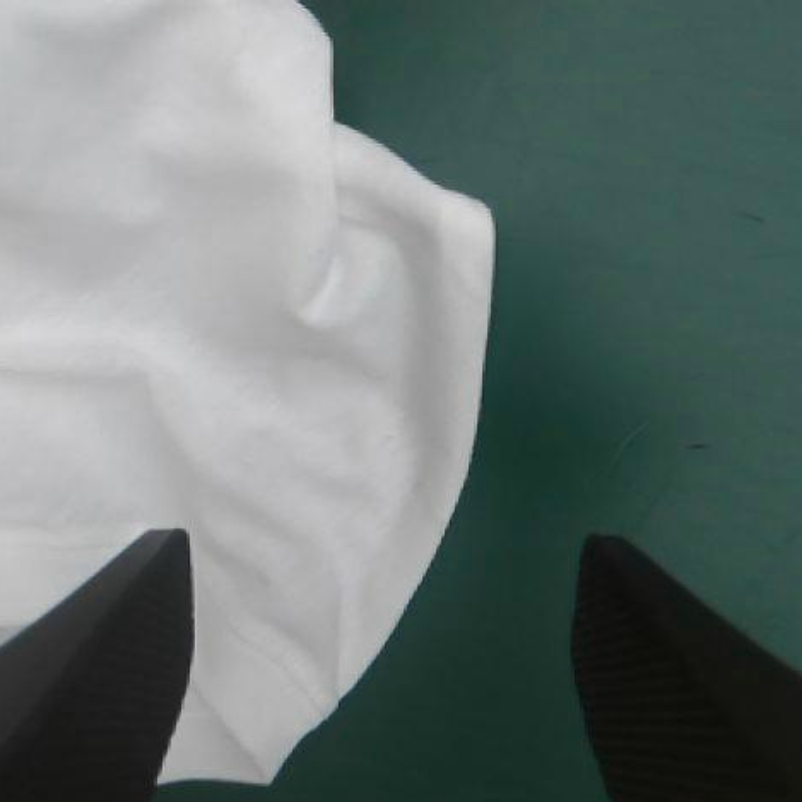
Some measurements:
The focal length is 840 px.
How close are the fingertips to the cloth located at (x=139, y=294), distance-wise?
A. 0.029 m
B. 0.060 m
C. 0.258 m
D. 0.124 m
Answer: D.
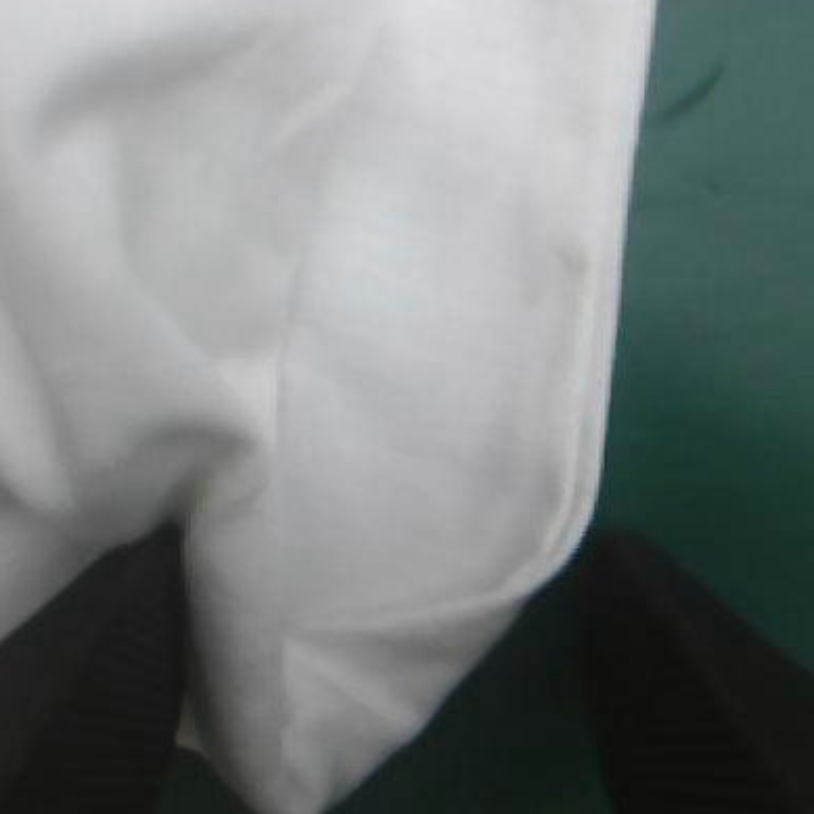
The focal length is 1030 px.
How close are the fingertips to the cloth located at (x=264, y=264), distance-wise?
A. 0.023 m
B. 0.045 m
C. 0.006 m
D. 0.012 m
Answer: B.
